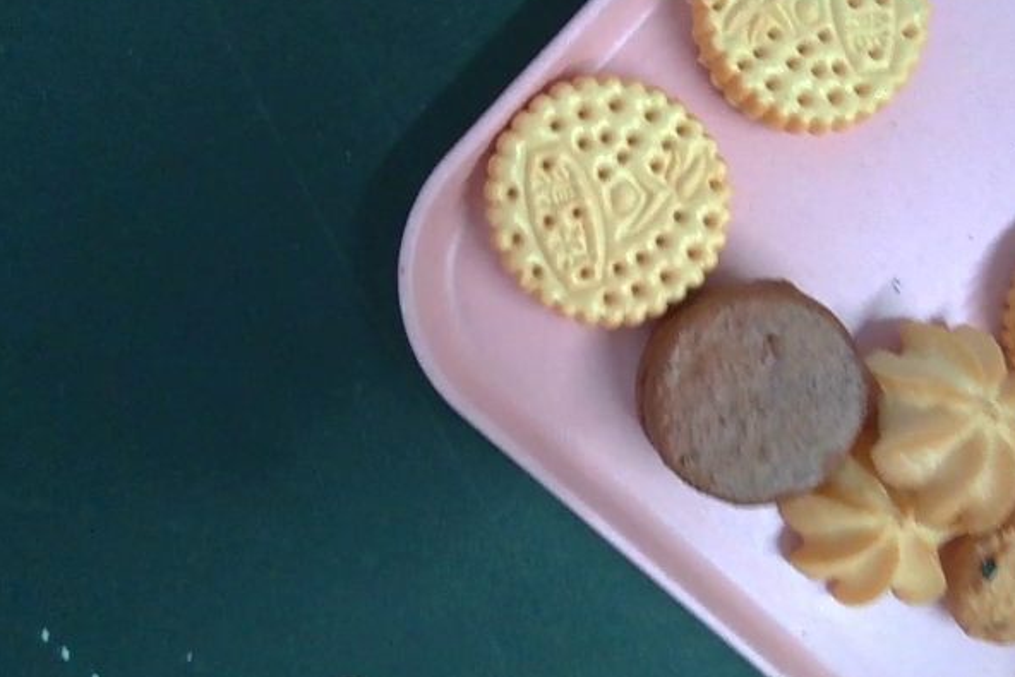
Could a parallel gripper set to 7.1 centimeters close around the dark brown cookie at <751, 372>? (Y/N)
Y

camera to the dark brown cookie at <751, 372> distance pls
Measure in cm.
14.2 centimeters, roughly.

